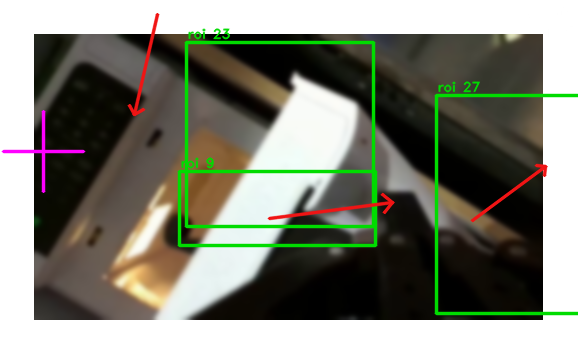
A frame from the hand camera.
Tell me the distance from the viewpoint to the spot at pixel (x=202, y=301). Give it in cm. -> 16.4 cm
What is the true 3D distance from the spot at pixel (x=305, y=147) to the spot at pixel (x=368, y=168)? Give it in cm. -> 2.6 cm
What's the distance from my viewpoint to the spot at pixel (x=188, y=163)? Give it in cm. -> 52.3 cm
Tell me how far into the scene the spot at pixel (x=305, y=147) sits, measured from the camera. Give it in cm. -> 16.3 cm
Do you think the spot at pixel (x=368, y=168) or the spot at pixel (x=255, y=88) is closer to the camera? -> The spot at pixel (x=368, y=168)
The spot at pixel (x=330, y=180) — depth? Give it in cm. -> 15.3 cm
